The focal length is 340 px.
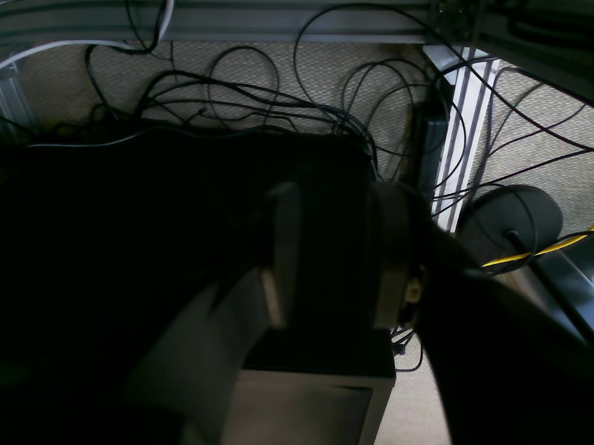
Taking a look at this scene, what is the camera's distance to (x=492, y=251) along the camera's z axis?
664 mm

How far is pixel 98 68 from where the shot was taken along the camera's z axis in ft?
1.97

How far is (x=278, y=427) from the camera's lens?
0.906ft

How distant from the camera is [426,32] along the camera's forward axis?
0.46 meters

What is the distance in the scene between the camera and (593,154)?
555 millimetres

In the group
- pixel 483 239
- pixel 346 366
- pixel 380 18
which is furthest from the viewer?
pixel 483 239

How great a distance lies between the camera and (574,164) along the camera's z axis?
1.871ft

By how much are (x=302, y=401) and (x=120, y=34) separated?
22.25 inches

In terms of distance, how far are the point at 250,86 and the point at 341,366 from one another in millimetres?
484

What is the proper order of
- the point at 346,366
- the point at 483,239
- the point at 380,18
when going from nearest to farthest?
the point at 346,366
the point at 380,18
the point at 483,239

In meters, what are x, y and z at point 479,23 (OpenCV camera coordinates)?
(0.247, -0.272, 0.428)

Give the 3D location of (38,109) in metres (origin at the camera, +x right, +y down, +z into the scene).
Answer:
(-0.453, -0.201, 0.658)

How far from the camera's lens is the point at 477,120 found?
0.53m

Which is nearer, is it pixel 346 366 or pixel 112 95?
pixel 346 366

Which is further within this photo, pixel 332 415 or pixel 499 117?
pixel 499 117

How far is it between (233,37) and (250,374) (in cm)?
48.0

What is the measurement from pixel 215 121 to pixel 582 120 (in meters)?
0.65

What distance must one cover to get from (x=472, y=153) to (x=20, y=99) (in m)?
0.79

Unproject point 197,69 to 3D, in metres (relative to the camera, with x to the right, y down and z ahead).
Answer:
(-0.158, -0.249, 0.575)

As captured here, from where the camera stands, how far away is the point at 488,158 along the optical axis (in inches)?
23.21

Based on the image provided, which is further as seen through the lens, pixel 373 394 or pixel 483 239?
pixel 483 239

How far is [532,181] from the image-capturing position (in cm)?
60.0

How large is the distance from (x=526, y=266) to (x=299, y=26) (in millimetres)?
614
